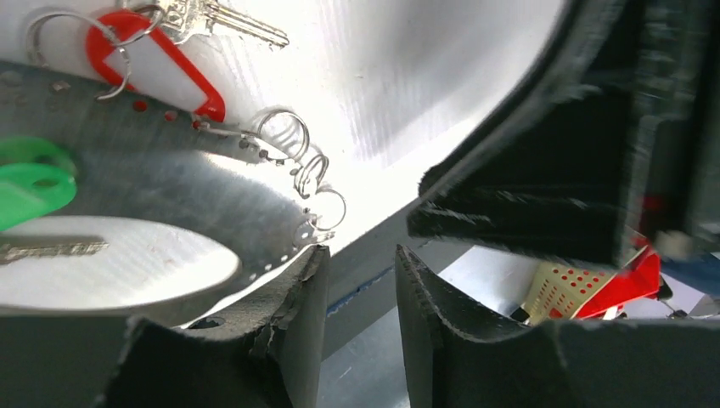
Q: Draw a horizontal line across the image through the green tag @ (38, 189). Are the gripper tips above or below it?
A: Below.
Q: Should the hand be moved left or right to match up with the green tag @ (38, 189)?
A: Left.
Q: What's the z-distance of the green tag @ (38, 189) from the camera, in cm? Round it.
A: 11 centimetres.
